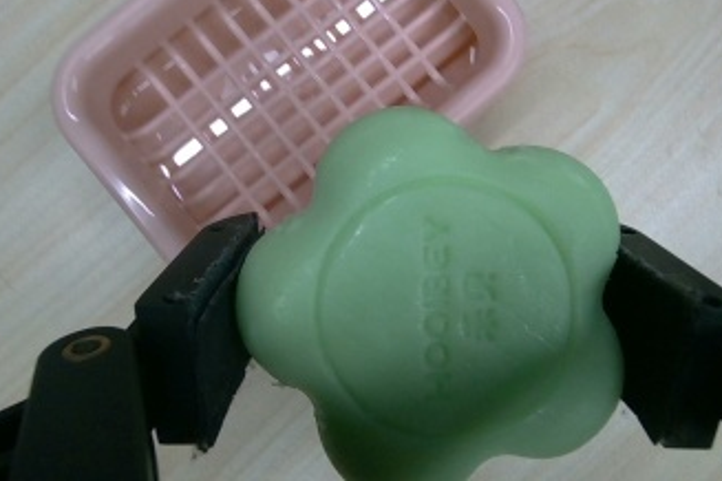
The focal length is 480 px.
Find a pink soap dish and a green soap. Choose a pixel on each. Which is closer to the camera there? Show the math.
Pink soap dish: at (268, 45), depth ≈ 15.6 cm
Green soap: at (420, 312), depth ≈ 7.1 cm
Compare the depths: 7.1 < 15.6
Closer to the camera: green soap
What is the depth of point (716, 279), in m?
0.169
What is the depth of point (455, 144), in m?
0.072
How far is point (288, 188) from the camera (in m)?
0.156
